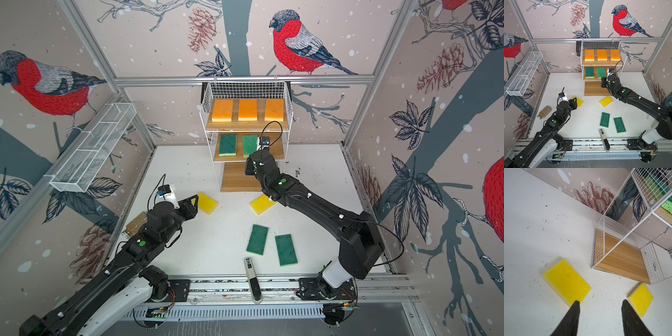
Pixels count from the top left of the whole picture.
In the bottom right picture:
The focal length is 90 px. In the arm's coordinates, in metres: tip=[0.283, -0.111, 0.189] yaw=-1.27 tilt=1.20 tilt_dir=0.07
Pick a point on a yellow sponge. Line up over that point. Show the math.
Yellow sponge: pixel (566, 283)
Going straight down, the gripper lands at: (559, 319)
Gap right in the image ≈ -0.004 m
Gap up in the image ≈ 0.070 m
Image right, in the arm's axes = (cos(yaw), sin(yaw)) = (cos(-1.27), sin(-1.27)) = (0.296, -0.955)
Image up, in the arm's axes = (-sin(yaw), cos(yaw)) = (0.955, 0.296)
Move = gap right * image right + gap up * image up = -0.004 * (0.296, -0.955) + 0.070 * (0.955, 0.296) = (0.066, 0.025) m
Target = tip + move = (0.283, -0.111) + (0.066, 0.025) = (0.349, -0.086) m
Distance to move = sqrt(0.066^2 + 0.025^2) = 0.071 m
Lined up already (within 0.02 m)? 0.071 >= 0.02, so no
